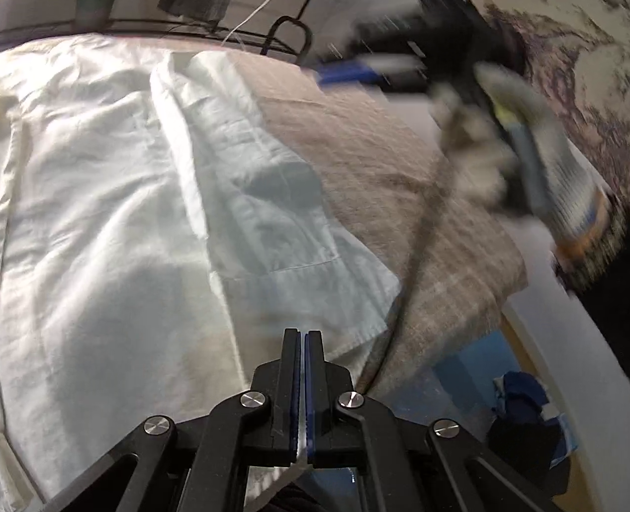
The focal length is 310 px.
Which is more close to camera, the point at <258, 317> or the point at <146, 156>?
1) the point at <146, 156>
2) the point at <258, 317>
2
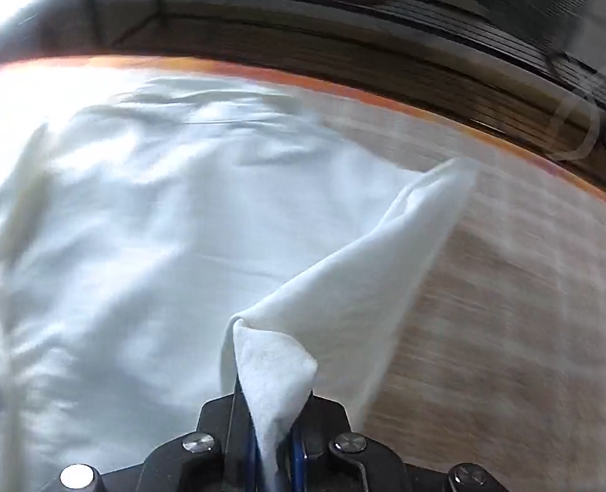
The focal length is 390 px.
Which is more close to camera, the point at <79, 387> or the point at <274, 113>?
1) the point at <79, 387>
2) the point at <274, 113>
1
